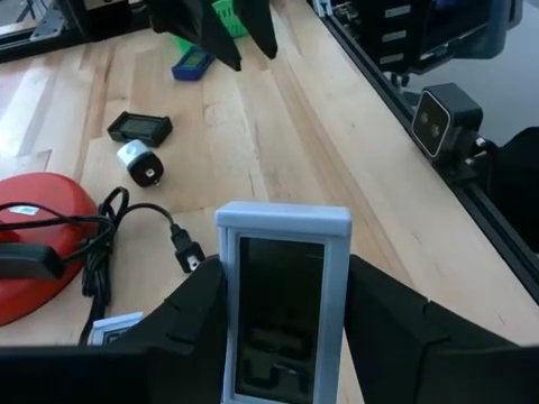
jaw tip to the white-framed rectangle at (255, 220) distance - 3 cm.
